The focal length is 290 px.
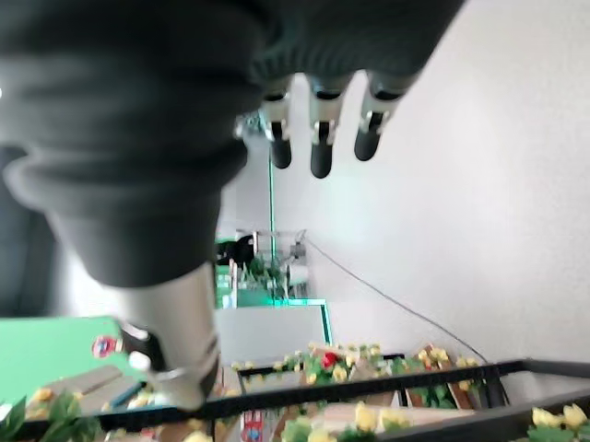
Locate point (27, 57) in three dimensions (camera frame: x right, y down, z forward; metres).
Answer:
(-0.042, -0.029, 0.047)

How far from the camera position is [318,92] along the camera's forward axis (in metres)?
0.135

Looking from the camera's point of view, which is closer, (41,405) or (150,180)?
(150,180)

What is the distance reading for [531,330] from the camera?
2.732ft

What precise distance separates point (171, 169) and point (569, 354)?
1062 mm

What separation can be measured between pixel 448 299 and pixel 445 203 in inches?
15.76

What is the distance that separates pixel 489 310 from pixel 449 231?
34.1 cm

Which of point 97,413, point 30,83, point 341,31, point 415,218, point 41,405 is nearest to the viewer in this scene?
point 30,83

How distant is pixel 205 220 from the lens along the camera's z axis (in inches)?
2.90

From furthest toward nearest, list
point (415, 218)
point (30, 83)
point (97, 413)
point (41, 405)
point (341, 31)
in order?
point (415, 218) > point (41, 405) > point (97, 413) > point (341, 31) > point (30, 83)

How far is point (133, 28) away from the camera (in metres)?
0.046

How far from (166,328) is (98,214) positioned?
0.042 m

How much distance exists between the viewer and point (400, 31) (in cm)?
7.8

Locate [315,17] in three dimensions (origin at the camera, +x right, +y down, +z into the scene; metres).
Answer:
(0.008, -0.053, 0.071)

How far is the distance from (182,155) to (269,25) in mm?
35

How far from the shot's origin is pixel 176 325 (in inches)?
3.45

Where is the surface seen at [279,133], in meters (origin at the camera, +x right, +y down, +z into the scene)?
(-0.001, -0.060, 0.171)

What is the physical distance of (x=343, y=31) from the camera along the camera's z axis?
7.6 centimetres

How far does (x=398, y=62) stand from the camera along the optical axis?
92mm

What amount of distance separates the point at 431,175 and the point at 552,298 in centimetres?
69.6

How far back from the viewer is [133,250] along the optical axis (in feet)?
0.228

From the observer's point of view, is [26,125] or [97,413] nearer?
[26,125]

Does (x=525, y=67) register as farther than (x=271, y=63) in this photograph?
Yes
